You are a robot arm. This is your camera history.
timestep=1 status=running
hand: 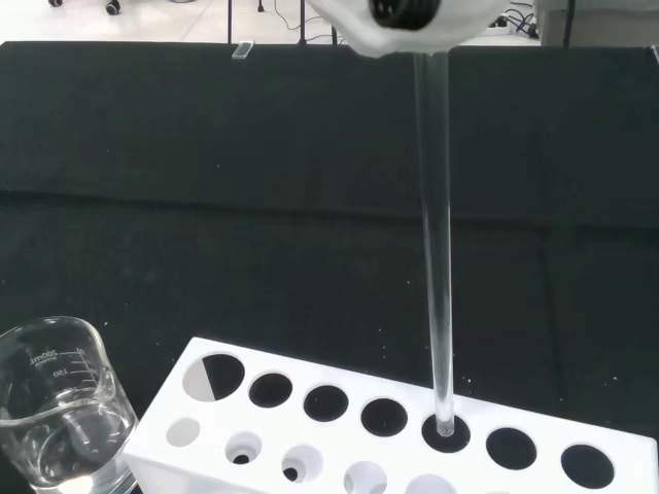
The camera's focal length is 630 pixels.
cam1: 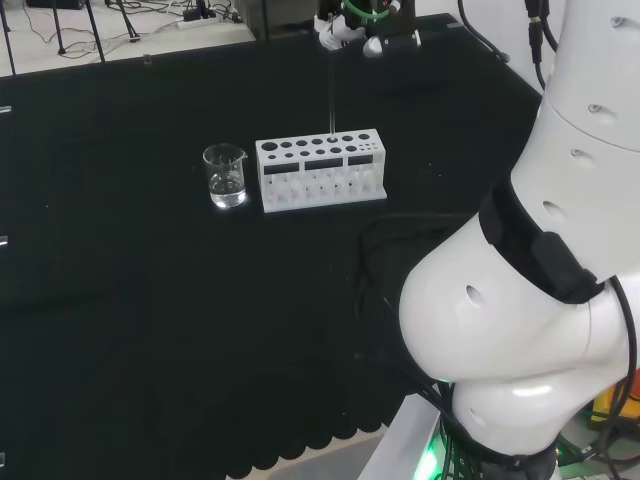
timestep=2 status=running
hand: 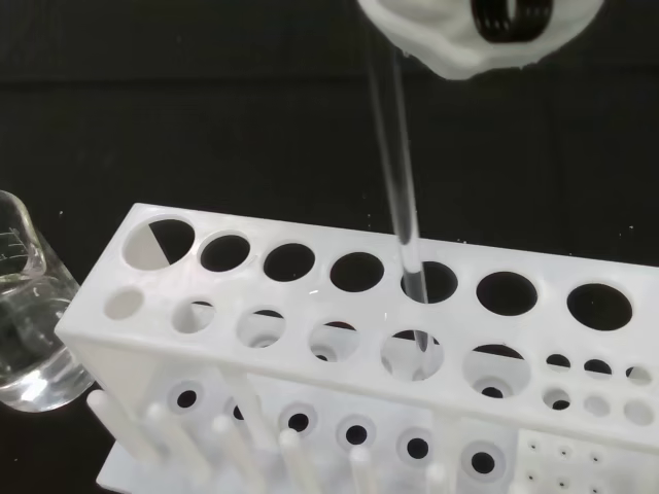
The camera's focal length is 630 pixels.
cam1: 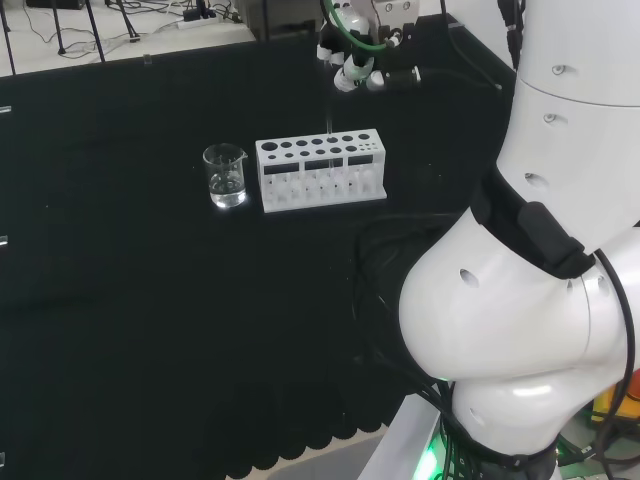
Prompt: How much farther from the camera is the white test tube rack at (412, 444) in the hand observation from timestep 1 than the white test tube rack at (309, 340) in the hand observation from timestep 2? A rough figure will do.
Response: 0.05 m.

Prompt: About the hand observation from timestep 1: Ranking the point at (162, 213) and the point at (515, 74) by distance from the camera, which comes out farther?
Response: The point at (515, 74).

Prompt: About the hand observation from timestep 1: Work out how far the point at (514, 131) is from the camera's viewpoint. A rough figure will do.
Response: 0.64 m.

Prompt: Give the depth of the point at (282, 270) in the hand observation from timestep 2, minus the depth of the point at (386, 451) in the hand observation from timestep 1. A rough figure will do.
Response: 0.08 m.

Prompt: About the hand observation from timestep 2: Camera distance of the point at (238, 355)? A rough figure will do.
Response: 0.23 m.

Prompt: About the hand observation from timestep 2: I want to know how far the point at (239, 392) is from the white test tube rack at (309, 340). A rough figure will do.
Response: 0.04 m.

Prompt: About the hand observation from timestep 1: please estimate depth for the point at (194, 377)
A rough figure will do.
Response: 0.33 m.

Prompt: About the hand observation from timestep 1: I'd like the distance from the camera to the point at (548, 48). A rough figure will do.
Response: 0.77 m.

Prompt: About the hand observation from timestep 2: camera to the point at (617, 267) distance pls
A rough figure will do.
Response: 0.24 m.

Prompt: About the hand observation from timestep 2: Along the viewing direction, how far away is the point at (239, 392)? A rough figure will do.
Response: 0.25 m.

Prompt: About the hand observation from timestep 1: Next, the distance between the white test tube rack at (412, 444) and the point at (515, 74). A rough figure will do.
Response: 0.55 m.

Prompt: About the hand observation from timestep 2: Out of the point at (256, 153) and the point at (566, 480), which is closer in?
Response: The point at (566, 480).

